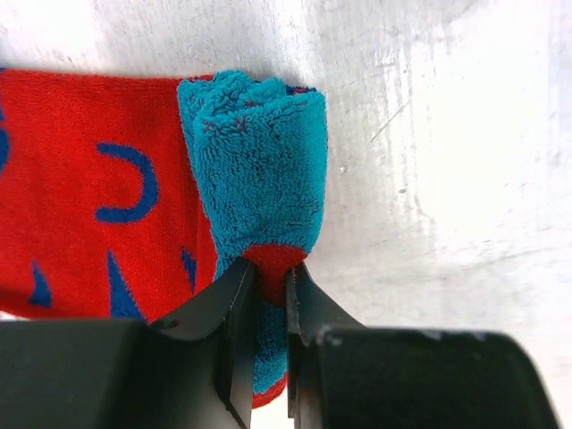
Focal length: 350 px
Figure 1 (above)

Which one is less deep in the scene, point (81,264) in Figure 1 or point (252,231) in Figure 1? Point (252,231) in Figure 1.
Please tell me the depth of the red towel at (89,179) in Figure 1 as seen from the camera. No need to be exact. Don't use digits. One hundred fifty-five millimetres.
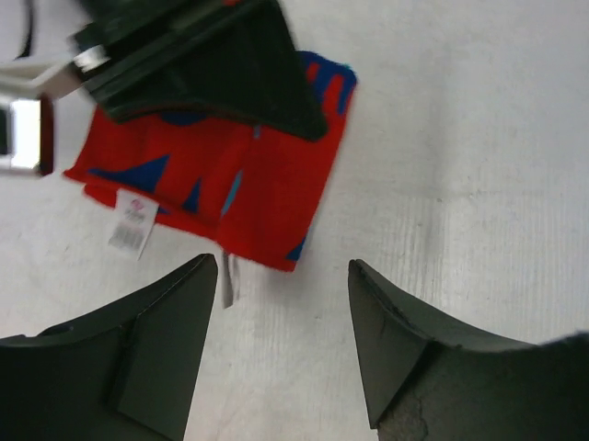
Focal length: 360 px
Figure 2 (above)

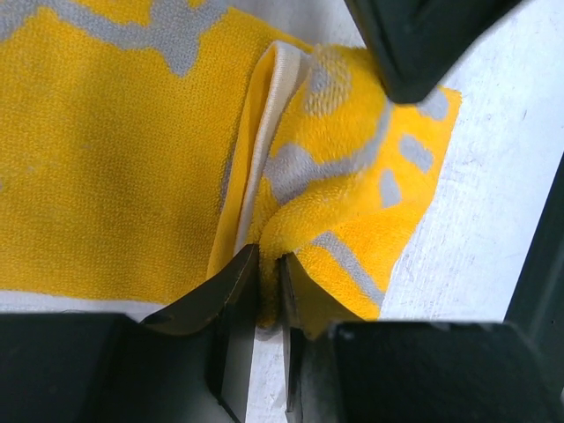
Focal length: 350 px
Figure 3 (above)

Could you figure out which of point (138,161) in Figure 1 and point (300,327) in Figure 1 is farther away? Point (138,161) in Figure 1.
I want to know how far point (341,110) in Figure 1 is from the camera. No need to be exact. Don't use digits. One hundred forty-one millimetres.
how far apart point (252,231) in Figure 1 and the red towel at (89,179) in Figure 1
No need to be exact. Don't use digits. Eighty-four millimetres.
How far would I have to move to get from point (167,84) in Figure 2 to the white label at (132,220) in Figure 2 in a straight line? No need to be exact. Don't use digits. One hundred twenty-six millimetres.
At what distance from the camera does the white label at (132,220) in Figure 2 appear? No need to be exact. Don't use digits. Two hundred sixty-four millimetres.
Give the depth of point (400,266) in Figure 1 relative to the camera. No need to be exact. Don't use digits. One hundred sixty-three millimetres.
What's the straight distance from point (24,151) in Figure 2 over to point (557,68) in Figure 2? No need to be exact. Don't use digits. Three hundred seventeen millimetres.
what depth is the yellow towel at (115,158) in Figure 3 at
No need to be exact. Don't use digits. One hundred twenty-nine millimetres.
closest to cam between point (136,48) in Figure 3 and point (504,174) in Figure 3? Point (136,48) in Figure 3.
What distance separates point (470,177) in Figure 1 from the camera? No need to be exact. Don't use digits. One hundred forty-six millimetres.
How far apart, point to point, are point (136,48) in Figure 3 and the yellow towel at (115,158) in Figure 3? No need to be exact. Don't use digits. Forty-one millimetres.
